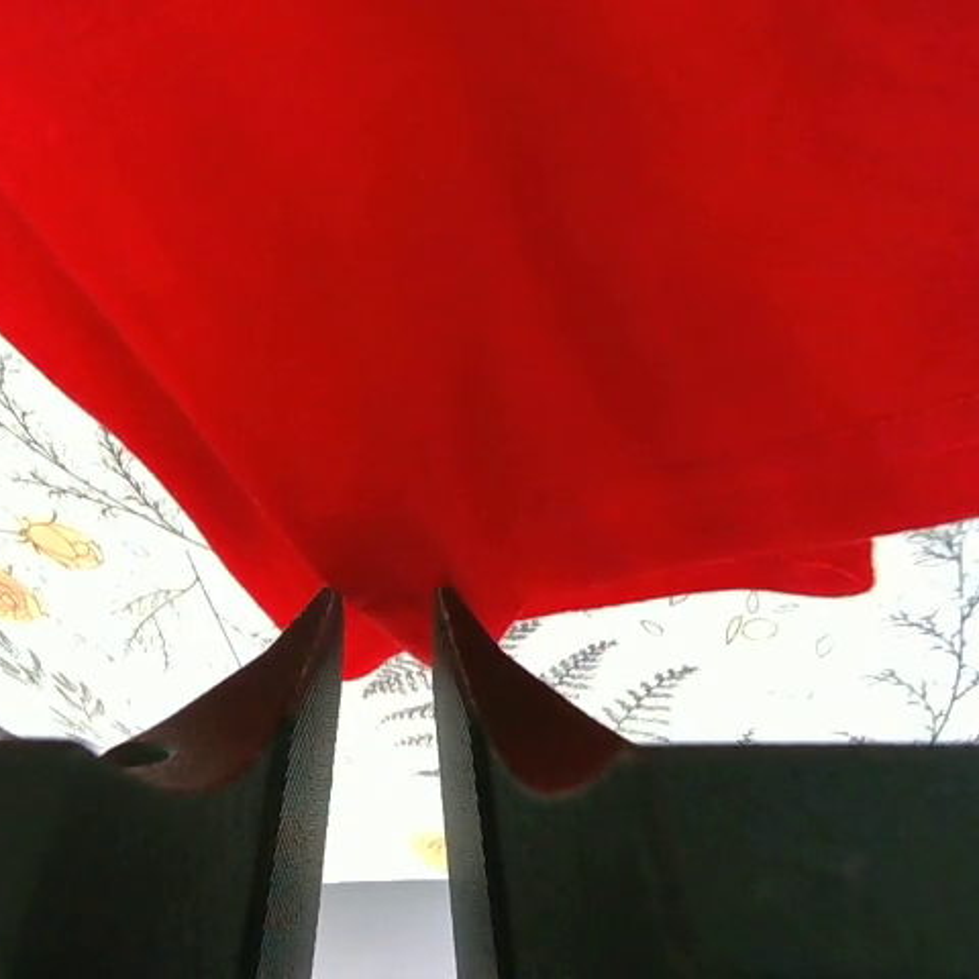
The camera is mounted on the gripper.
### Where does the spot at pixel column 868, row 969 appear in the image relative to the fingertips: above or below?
The spot at pixel column 868, row 969 appears below the fingertips in the image.

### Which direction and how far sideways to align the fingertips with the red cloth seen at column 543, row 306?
2.4 cm right, more or less.

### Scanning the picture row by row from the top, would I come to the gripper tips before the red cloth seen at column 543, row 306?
No.

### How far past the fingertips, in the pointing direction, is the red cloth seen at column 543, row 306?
1.9 cm or so.

